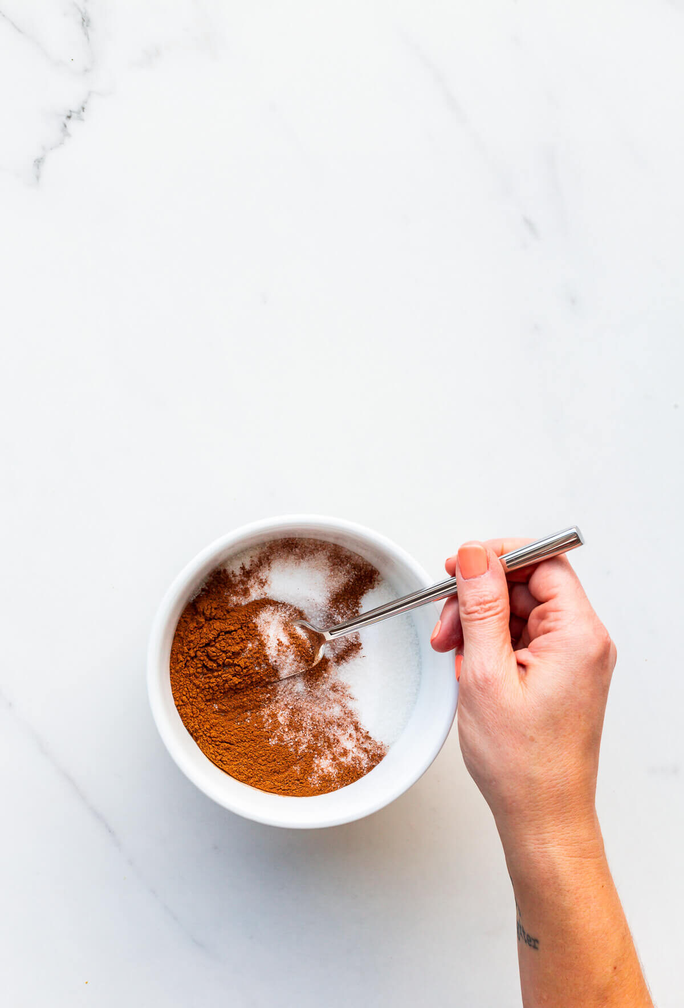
I'm curious how wide the bowl rim is. I need it in inches. 5.7 inches
Ignore everything else; how wide is the white ceramic bowl (inches)? 5.9 inches
What distance is the white ceramic bowl from the camera at (inches)? 20.9 inches
